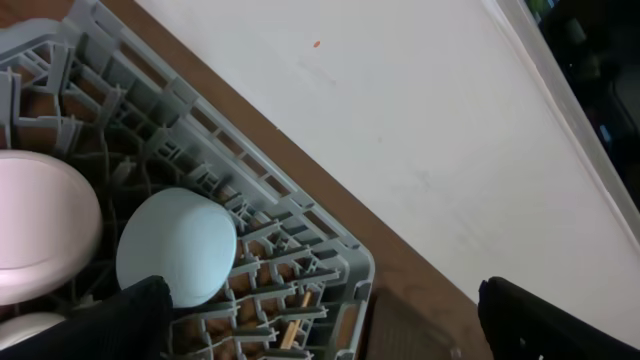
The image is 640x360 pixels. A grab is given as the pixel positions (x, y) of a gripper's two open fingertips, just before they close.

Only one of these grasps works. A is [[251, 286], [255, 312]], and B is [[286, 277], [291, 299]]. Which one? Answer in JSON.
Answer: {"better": "B", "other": "slips"}

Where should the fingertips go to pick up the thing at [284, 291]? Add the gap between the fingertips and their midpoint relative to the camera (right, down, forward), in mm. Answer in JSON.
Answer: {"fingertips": [[278, 304], [279, 278]], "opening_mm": 35, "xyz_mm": [-59, 151, 443]}

